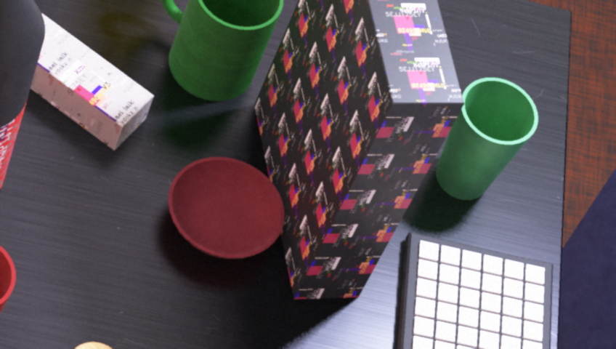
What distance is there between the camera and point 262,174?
2.02 m

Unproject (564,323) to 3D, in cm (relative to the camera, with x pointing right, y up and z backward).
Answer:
(26.9, -15.6, -251.3)

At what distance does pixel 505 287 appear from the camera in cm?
203.0

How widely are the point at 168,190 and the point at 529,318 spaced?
1.056ft

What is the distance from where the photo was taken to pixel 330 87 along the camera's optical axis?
6.206 feet

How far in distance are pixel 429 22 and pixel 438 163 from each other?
0.30 m

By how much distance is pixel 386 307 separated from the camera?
200.8 cm

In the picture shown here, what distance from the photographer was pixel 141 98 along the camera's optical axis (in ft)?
6.61

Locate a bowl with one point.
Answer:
(226, 207)

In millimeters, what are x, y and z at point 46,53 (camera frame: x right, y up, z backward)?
(-220, 102, -2014)

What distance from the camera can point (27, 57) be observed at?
1.76 meters

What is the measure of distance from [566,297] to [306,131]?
658 millimetres

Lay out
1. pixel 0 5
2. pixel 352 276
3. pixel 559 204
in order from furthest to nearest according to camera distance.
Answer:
pixel 559 204
pixel 352 276
pixel 0 5

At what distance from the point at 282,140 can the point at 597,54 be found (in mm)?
1549

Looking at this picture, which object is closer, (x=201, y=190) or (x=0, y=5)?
(x=0, y=5)

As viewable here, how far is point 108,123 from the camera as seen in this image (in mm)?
2002

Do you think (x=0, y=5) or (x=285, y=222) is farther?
(x=285, y=222)

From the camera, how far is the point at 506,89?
6.710 ft
